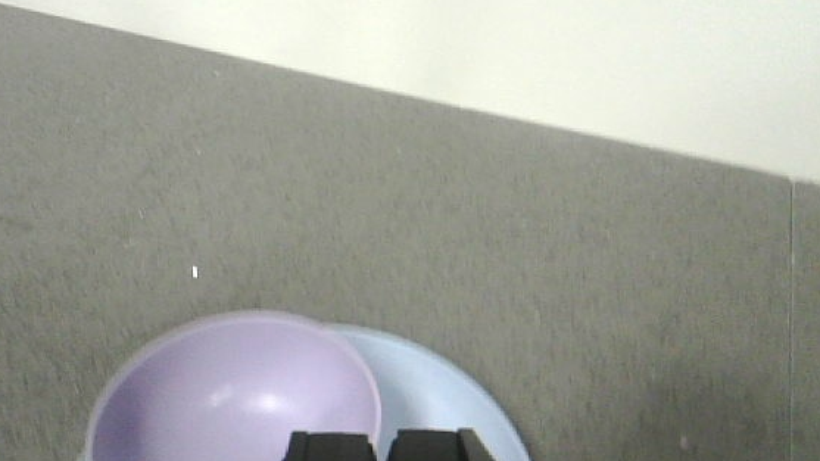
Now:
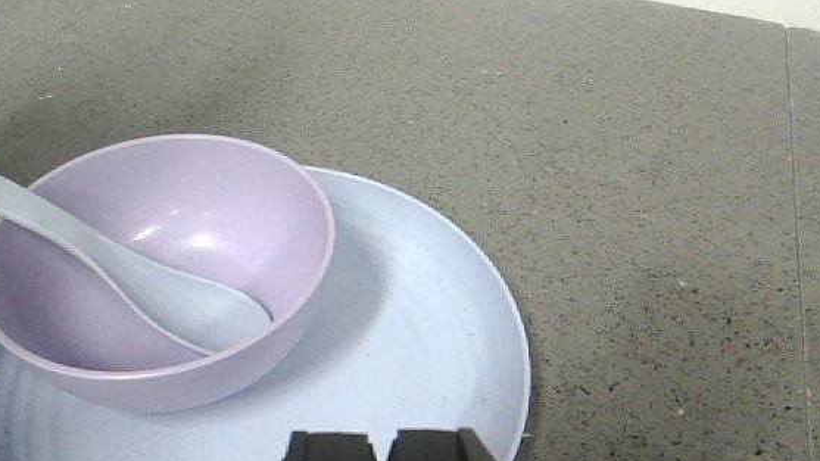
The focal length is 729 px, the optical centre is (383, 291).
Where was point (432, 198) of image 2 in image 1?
[462, 350]
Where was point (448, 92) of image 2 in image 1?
[479, 243]
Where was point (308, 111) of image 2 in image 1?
[356, 261]
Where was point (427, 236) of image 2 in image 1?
[457, 397]
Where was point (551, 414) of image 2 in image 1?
out of view
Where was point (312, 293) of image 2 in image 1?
out of view
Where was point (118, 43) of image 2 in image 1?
[193, 191]
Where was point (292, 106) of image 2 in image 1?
[342, 256]
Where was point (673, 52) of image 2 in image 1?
[685, 205]
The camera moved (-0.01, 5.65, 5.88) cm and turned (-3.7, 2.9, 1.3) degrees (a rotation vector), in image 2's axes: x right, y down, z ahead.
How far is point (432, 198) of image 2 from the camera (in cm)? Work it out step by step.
Match in image 1: (462, 350)
Lens distortion: small
With the camera's turn undone = (462, 350) rotated by (3.7, -2.9, -1.3) degrees = (425, 301)
Disparity in y = 301 - 198 = 103 px
Pixels from centre = 301 - 291 = 10 px
Depth = (focal length * move down - pixels from centre * move ahead) / disparity = (729 * 5.65 - 10 * 5.88) / 103 = (4118.85 - 58.8) / 103 = 4060.05 / 103 = 39.4 cm
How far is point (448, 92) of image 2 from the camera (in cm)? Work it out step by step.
Match in image 1: (479, 243)
Lens distortion: small
With the camera's turn undone = (479, 243) rotated by (3.7, -2.9, -1.3) degrees = (441, 194)
Disparity in y = 194 - 92 = 102 px
Pixels from centre = 194 - 291 = -97 px
Depth = (focal length * move down - pixels from centre * move ahead) / disparity = (729 * 5.65 - (-97) * 5.88) / 102 = (4118.85 - (-570.36)) / 102 = 4689.21 / 102 = 46.0 cm
